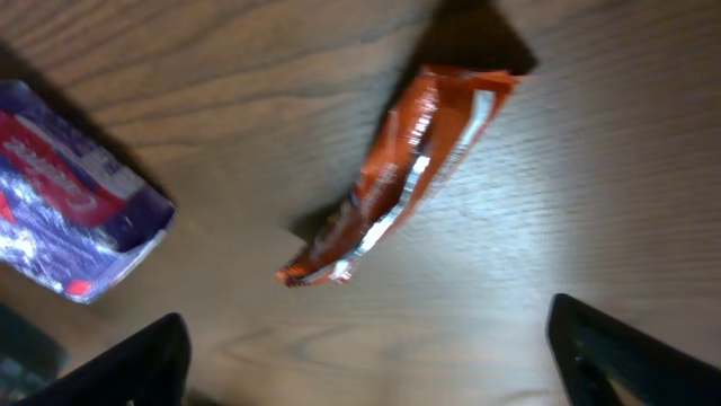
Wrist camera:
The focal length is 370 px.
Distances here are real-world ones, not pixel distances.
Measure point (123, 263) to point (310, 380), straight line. ~23.2 centimetres
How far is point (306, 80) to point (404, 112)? ~5.6 centimetres
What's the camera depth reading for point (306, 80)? ~17.6 centimetres
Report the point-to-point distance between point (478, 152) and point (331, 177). ~8.0 centimetres
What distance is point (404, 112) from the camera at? ~14.8 centimetres
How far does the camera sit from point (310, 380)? ~38.3 centimetres
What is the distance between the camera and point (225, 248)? ~27.7 centimetres
